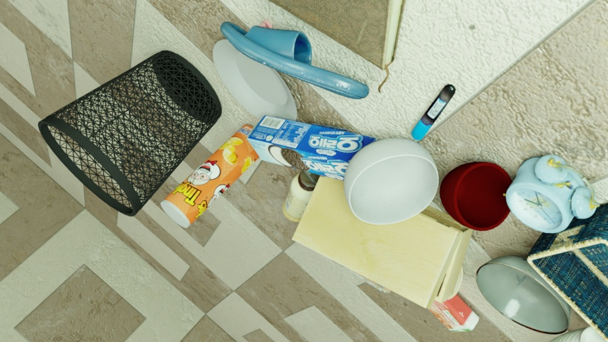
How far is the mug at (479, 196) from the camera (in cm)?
83.9
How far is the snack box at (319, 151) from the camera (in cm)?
99.3
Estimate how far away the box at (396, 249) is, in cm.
97.9
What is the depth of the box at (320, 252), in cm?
125.3
